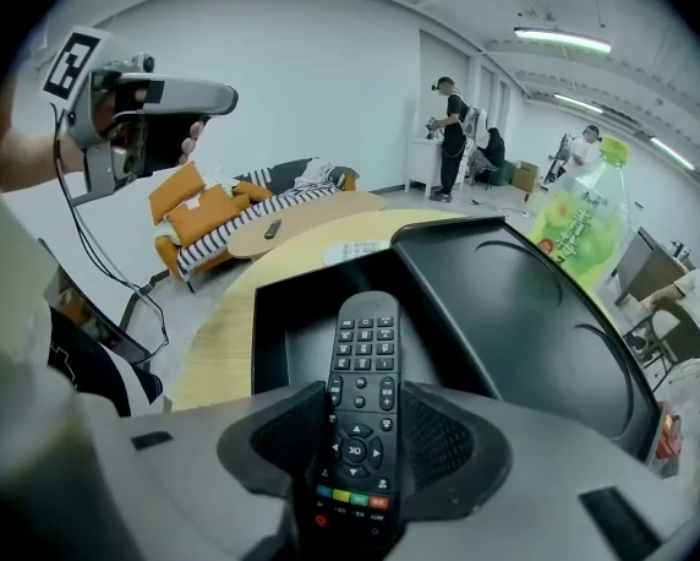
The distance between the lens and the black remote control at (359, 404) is 0.1 m.
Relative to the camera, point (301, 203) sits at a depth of 1.3 m.
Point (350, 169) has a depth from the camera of 1.5 m.
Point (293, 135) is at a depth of 1.6 m.
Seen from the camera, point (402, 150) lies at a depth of 2.3 m.
